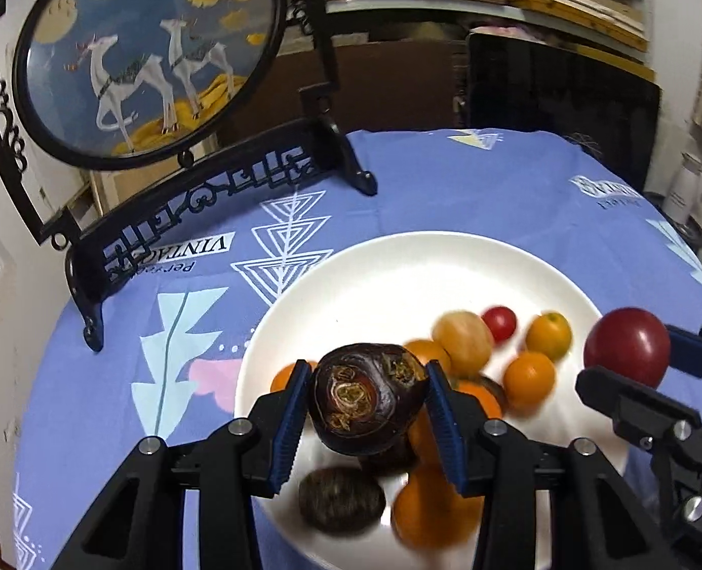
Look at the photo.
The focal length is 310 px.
In camera coordinates, the cherry tomato at (500, 323) has a depth of 187 millimeters.
By my estimate, the yellowish fruit at (463, 336) is 170 millimeters from the camera.
Between the spot at (179, 331) and the dark panel at (563, 85), the one closer to the camera is the spot at (179, 331).
Comparing the black ornamental stand at (208, 202) with the plum at (627, 346), the object at greater depth is the black ornamental stand.
Seen from the camera, the white plate at (386, 273) lies at a depth of 247 millimeters.
The camera sees the spot at (597, 204) at a depth of 299 millimeters.
Between the spot at (306, 165) and the spot at (122, 210), the greater distance from the camera belongs to the spot at (306, 165).
